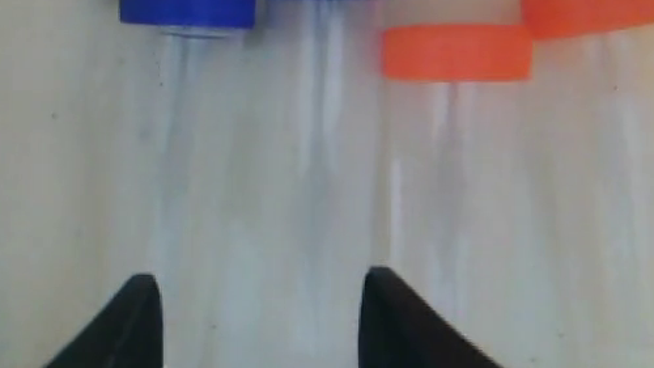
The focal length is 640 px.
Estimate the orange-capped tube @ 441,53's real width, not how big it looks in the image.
1.4 cm
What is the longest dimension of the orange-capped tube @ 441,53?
Around 3.8 cm, longest side.
